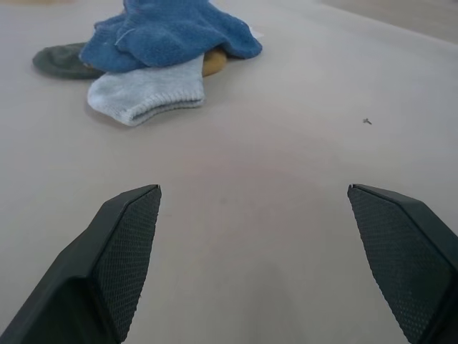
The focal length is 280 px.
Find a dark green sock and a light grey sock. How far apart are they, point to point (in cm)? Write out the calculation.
Dark green sock: at (61, 61), depth ~ 26.4 cm
Light grey sock: at (147, 97), depth ~ 22.2 cm
Offset across the image ~ 10.5 cm
Depth offset = 26.4 - 22.2 = 4.2 cm
Straight-line distance = sqrt(offset across the image**2 + depth offset**2) = sqrt(10.5**2 + 4.2**2) = 11.3 cm
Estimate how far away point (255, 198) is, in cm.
16.8
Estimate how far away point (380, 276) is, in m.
0.082
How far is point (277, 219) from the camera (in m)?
0.157
